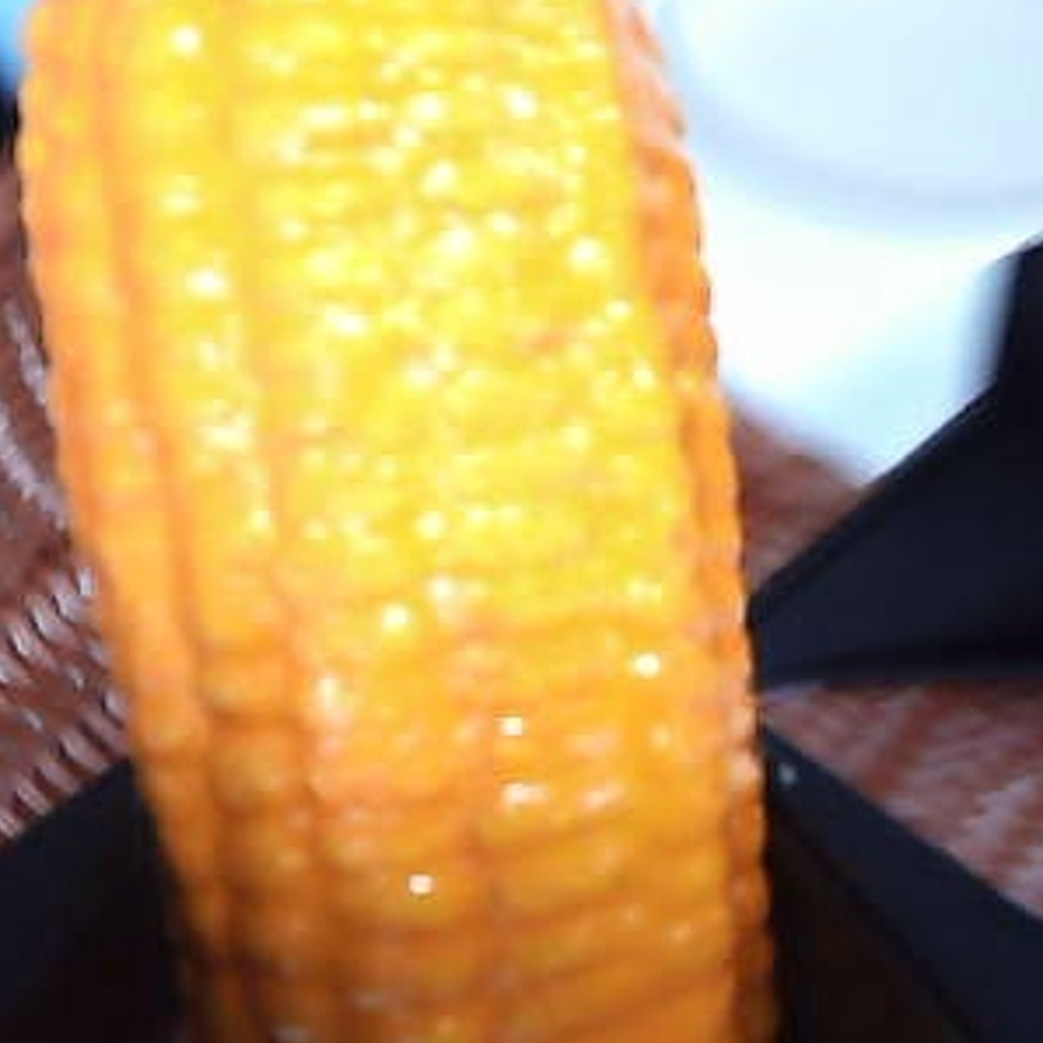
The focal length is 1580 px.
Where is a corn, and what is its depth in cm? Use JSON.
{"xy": [407, 526], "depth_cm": 9.5}
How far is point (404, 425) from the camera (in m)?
0.095
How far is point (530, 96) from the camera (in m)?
0.097
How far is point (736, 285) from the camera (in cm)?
55.0
